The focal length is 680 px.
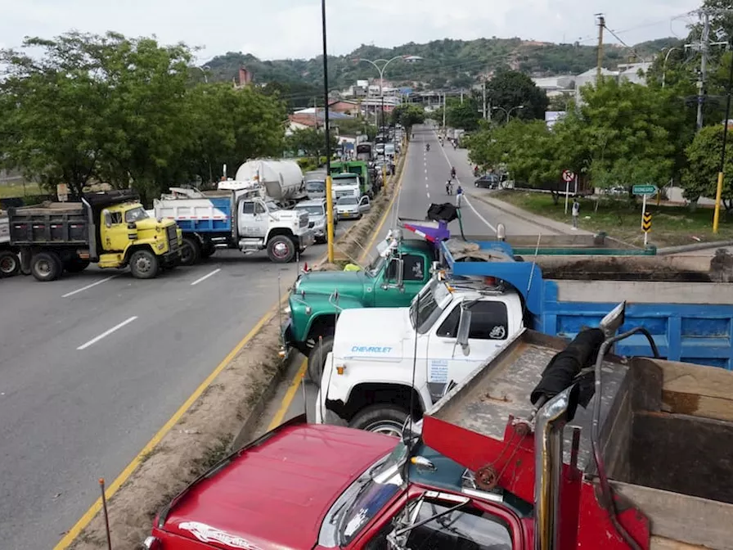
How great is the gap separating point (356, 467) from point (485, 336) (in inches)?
110

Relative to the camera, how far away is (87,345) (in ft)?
41.2

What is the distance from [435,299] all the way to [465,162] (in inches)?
2929

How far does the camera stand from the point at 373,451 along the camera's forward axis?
4.97 m

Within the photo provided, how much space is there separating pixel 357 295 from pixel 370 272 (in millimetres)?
613

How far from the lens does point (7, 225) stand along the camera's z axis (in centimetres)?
2082

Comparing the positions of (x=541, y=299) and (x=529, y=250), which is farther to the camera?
(x=529, y=250)

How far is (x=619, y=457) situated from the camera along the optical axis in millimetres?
4027

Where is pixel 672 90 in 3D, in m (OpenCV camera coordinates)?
(14.44, -8.73, 32.83)

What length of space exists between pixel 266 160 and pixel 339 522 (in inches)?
1277

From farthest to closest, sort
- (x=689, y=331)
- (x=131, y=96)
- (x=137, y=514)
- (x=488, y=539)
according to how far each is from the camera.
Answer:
(x=131, y=96), (x=689, y=331), (x=137, y=514), (x=488, y=539)

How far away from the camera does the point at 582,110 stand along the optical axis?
33.3 metres

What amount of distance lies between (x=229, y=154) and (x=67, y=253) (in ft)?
82.0

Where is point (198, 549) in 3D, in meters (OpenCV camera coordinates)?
(-0.99, 1.62, 3.99)

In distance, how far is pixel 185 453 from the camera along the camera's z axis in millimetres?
7169

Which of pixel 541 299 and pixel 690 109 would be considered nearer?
pixel 541 299

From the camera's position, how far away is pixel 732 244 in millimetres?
23815

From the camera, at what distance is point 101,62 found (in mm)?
29263

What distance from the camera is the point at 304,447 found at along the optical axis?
5.06m

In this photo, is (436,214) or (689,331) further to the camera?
(436,214)

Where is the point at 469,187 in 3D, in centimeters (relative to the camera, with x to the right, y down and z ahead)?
(853, -721, 5675)

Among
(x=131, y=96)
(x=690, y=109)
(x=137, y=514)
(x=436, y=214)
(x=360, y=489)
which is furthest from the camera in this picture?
(x=690, y=109)

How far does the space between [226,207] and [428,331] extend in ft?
52.1
